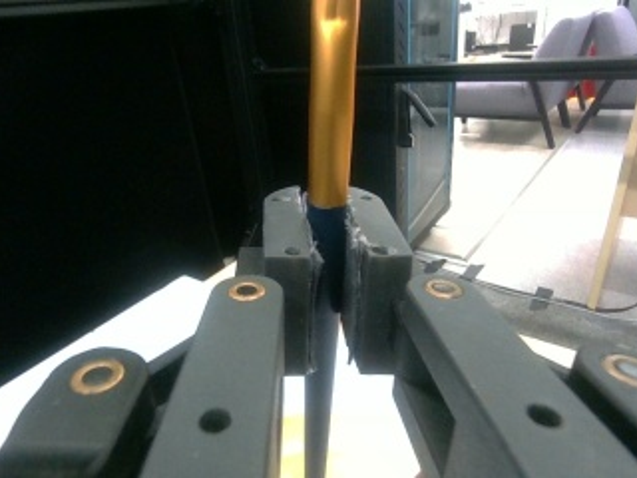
the pen at 331,98 depth from viewpoint: 9.0 centimeters
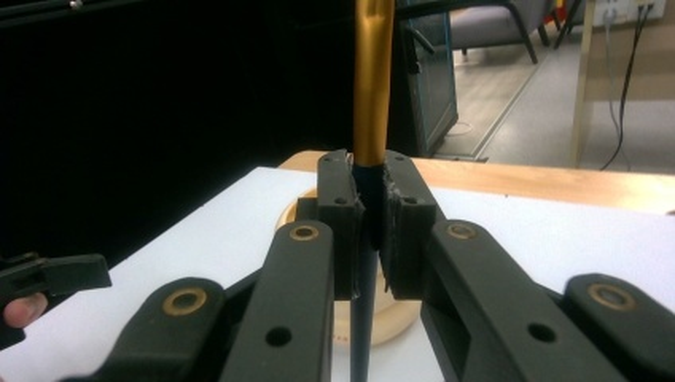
the thin pen at 371,96 depth from viewpoint: 9.1 centimeters
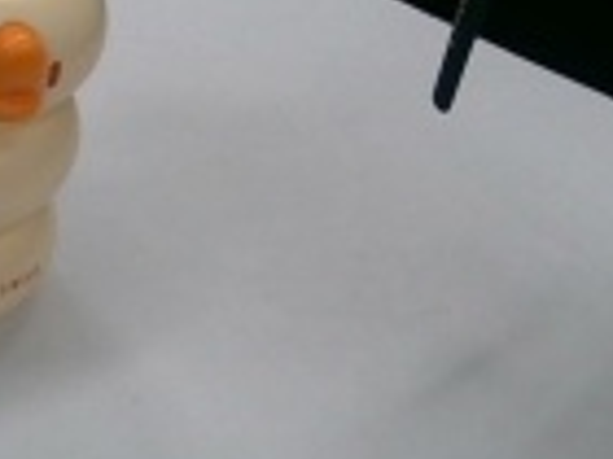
the spot at pixel 510,177 depth from viewpoint: 46.9 centimeters
